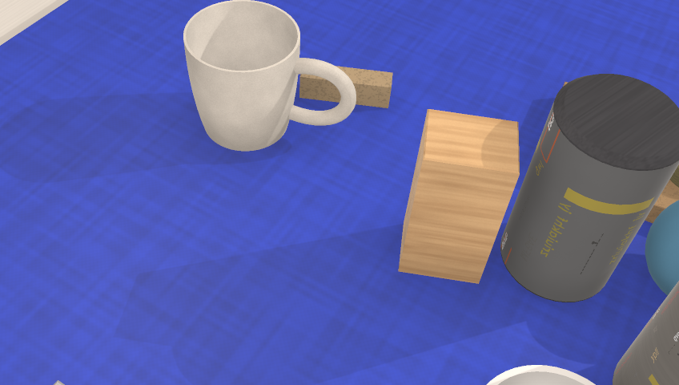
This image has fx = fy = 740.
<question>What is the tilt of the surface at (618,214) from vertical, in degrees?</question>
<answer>0</answer>
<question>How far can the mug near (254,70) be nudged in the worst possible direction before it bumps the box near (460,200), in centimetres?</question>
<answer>7.0</answer>
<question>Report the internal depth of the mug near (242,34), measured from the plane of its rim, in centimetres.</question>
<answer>6.7</answer>
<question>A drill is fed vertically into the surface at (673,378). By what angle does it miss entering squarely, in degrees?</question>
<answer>90</answer>
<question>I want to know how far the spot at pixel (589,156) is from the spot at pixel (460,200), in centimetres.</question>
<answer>6.8</answer>
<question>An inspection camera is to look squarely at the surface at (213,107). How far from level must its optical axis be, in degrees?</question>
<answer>4</answer>
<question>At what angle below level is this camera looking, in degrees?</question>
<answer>49</answer>
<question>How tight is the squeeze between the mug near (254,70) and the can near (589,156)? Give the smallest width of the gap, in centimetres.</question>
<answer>11.7</answer>
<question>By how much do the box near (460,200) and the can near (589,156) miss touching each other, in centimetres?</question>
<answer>1.2</answer>
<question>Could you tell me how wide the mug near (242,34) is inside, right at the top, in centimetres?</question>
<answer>6.8</answer>
